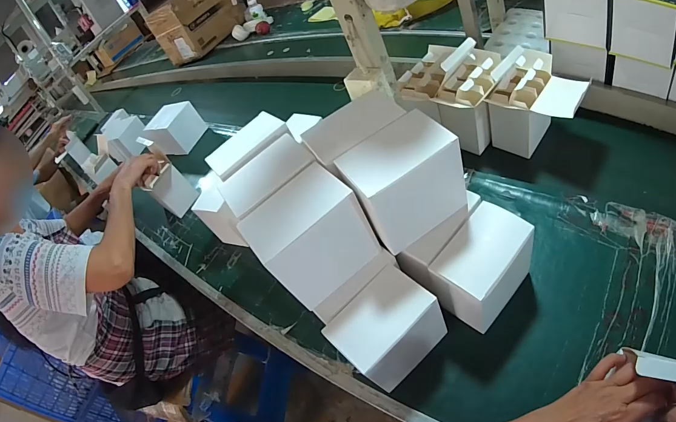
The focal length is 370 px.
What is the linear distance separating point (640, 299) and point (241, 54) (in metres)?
1.856

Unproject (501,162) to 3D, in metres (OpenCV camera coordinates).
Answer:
(0.297, -0.090, 0.630)

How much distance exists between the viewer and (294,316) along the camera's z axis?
59.2cm

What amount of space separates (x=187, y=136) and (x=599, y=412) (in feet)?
3.891

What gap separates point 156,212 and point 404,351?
0.781 metres

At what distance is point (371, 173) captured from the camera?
1.267 ft

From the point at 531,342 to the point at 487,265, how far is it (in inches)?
5.54

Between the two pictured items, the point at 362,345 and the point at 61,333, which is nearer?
the point at 362,345

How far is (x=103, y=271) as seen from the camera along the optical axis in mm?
516

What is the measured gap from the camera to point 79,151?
1.448 m

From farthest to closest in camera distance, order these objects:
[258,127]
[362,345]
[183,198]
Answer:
[183,198]
[258,127]
[362,345]

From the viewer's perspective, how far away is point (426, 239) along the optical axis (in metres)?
0.446

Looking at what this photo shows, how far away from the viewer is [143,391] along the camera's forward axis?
2.503 ft

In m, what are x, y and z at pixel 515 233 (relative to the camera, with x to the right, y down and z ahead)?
(0.208, 0.026, 0.402)

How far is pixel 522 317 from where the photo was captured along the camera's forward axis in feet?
1.459

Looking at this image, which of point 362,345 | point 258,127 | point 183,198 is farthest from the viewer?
point 183,198

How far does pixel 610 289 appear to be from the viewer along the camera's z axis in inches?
16.16

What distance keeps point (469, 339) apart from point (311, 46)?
1.163 meters

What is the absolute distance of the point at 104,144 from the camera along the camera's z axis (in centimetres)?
111.3

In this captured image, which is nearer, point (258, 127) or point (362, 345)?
point (362, 345)

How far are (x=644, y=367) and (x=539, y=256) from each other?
295mm

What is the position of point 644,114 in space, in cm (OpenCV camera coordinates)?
(61.0, -20.3, 54.1)
